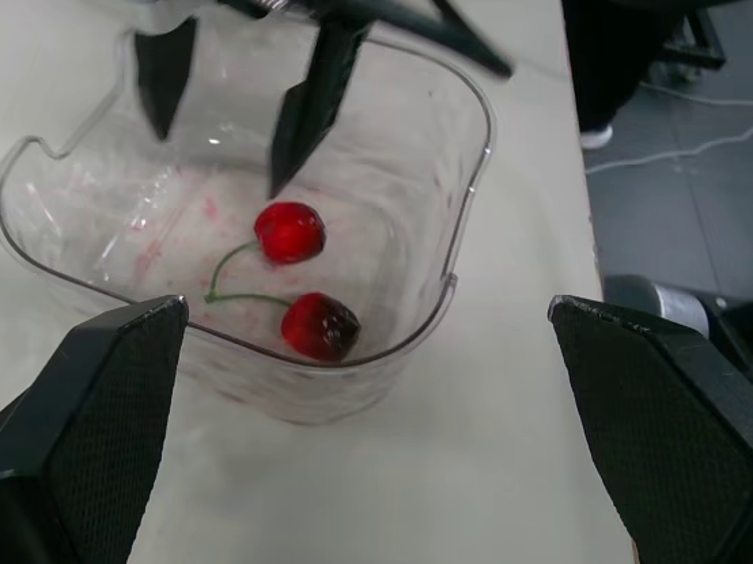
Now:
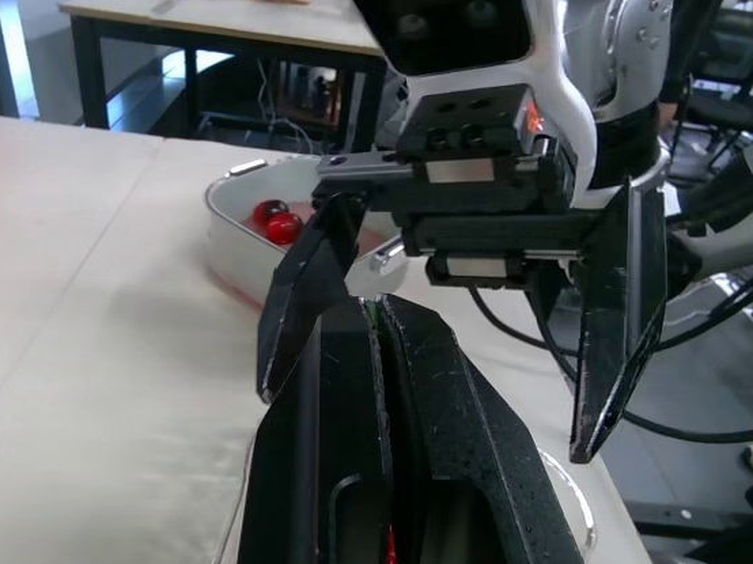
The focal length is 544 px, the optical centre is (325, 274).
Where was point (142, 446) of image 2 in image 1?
[72, 78]
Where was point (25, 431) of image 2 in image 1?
out of view
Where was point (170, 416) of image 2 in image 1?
[107, 56]
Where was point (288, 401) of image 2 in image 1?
on the gripper
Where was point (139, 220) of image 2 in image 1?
out of view
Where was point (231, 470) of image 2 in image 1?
hidden
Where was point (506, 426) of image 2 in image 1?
on the gripper
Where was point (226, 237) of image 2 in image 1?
out of view
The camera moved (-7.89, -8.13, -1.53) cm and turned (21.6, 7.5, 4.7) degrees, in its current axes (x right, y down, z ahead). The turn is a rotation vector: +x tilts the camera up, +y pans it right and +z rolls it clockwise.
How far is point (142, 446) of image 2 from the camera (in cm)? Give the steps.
In image 1: (72, 78)
Lens distortion: small
Corrected for the turn = (72, 78) rotated by (-21.6, -7.5, -4.7) degrees = (-11, 309)
Shift in x = -11 - 142 = -153 px
Pixels from centre = -11 - 325 = -336 px
Depth = (focal length · move right - pixels from centre · move ahead) / shift = (544 · (-7.89) - (-336) · (-1.53)) / (-153) = (-4292.16 - 514.08) / (-153) = -4806.24 / (-153) = 31.4 cm
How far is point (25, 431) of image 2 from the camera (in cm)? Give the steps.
In image 1: out of view, so can't triangulate
Depth ≈ 30.9 cm
